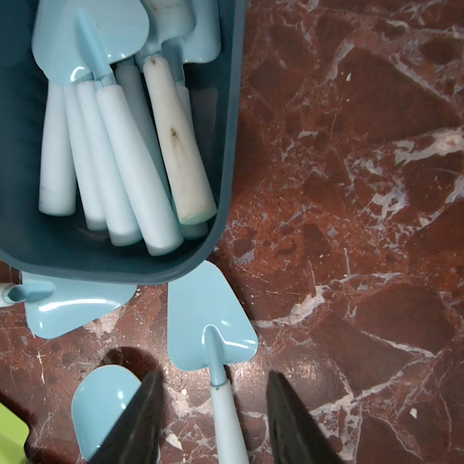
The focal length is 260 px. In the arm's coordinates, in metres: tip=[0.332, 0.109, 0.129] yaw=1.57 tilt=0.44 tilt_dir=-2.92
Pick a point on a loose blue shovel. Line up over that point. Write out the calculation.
Loose blue shovel: pixel (211, 321)
Where the gripper would land: (229, 297)
Gap right in the picture ≈ -0.016 m
Gap up in the picture ≈ -0.021 m
Picture right, in the arm's axes = (cos(yaw), sin(yaw)) = (cos(1.57), sin(1.57)) = (0.001, 1.000)
Picture up, in the arm's axes = (-sin(yaw), cos(yaw)) = (-1.000, 0.001)
Move = gap right * picture right + gap up * picture up = -0.016 * (0.001, 1.000) + (-0.021) * (-1.000, 0.001) = (0.021, -0.016) m
Target = tip + move = (0.332, 0.109) + (0.021, -0.016) = (0.353, 0.093) m
Distance to move = sqrt(0.021^2 + (-0.016)^2) = 0.026 m
Lined up before moving (within 0.02 m)? 0.026 >= 0.02, so no
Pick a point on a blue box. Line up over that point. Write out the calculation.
Blue box: pixel (2, 241)
Where the gripper would land: (229, 297)
Gap right in the picture ≈ -0.145 m
Gap up in the picture ≈ 0.043 m
Picture right, in the arm's axes = (cos(yaw), sin(yaw)) = (cos(1.57), sin(1.57)) = (0.001, 1.000)
Picture up, in the arm's axes = (-sin(yaw), cos(yaw)) = (-1.000, 0.001)
Move = gap right * picture right + gap up * picture up = -0.145 * (0.001, 1.000) + 0.043 * (-1.000, 0.001) = (-0.043, -0.145) m
Target = tip + move = (0.332, 0.109) + (-0.043, -0.145) = (0.289, -0.036) m
Distance to move = sqrt((-0.043)^2 + (-0.145)^2) = 0.151 m
Lined up before moving (within 0.02 m)? 0.151 >= 0.02, so no
